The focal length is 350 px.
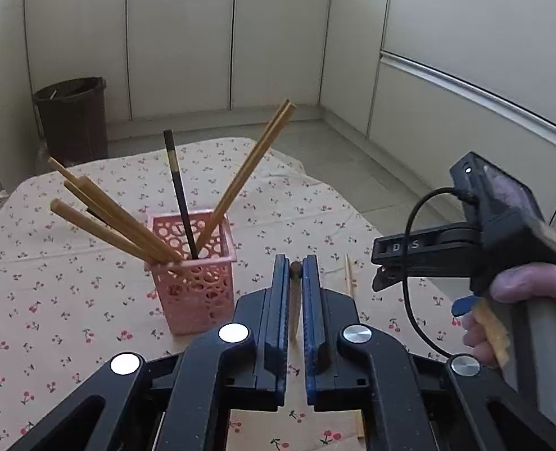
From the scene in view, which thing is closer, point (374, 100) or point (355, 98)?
point (374, 100)

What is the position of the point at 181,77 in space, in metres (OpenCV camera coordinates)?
(-0.378, -0.556, 1.205)

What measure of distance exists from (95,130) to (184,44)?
1.525 ft

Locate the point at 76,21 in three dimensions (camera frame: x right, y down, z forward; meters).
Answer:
(-0.736, -0.690, 0.921)

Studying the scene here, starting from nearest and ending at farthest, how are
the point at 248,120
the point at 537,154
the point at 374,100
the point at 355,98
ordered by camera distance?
1. the point at 537,154
2. the point at 374,100
3. the point at 355,98
4. the point at 248,120

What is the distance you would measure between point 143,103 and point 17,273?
1023mm

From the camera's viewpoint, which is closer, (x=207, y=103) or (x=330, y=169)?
(x=330, y=169)

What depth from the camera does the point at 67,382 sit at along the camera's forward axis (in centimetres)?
26.8

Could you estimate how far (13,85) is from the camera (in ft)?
2.712

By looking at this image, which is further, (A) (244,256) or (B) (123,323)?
(A) (244,256)

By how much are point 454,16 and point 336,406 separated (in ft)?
3.124

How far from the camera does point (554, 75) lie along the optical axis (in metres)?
0.492

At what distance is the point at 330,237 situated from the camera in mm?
474

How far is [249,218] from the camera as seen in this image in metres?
0.499

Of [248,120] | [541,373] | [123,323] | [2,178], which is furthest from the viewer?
[248,120]

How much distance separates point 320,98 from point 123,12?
919 mm

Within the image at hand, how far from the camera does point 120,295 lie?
36.8cm

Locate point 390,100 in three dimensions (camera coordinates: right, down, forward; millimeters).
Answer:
(367, -400, 1032)

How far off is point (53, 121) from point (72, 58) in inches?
12.31

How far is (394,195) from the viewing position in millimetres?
1075

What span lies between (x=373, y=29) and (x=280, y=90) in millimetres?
499

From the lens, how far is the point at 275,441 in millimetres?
253

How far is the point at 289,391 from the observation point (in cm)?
29.3
